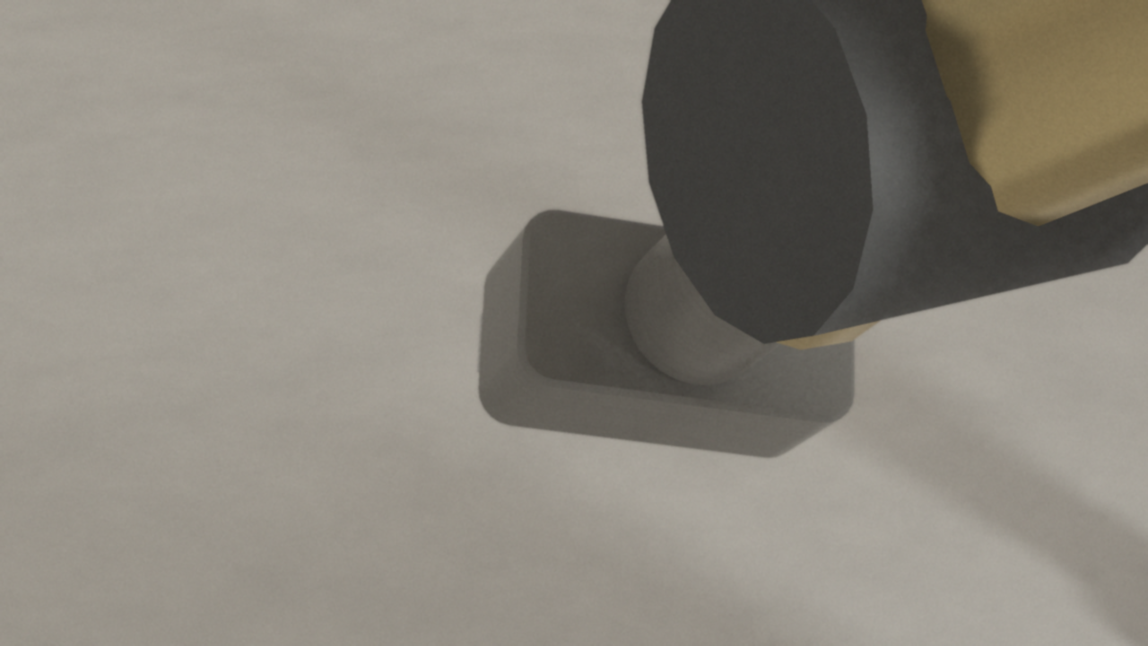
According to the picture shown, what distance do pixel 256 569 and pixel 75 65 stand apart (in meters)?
0.84

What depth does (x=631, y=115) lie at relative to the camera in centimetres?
152.8

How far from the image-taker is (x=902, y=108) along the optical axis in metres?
0.42

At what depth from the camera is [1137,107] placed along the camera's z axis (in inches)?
15.98

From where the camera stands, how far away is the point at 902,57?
1.405 ft

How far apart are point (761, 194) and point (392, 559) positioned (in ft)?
1.55

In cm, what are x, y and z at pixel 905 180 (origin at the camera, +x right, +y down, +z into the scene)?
(6.7, -2.9, 42.7)

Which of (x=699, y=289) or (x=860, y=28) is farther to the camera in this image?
(x=699, y=289)

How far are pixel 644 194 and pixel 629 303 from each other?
0.77m

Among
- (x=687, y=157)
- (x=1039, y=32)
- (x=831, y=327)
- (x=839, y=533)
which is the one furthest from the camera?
(x=839, y=533)

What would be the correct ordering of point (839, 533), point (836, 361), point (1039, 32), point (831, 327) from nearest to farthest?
point (1039, 32) → point (831, 327) → point (836, 361) → point (839, 533)

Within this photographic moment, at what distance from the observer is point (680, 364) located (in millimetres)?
589

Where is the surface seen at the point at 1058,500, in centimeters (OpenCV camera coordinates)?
(22.2, 8.1, 95.8)

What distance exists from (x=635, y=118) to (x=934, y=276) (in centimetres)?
108.2

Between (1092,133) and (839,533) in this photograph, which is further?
(839,533)

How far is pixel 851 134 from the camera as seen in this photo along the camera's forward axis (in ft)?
1.39

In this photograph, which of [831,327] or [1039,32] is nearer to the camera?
[1039,32]

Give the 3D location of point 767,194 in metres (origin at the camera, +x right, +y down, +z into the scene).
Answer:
(0.042, -0.028, 0.454)

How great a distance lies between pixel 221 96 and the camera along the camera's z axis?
1557mm

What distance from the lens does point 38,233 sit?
1270mm

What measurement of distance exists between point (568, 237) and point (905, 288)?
0.18 meters

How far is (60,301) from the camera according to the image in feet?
3.83

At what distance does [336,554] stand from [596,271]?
0.33 meters
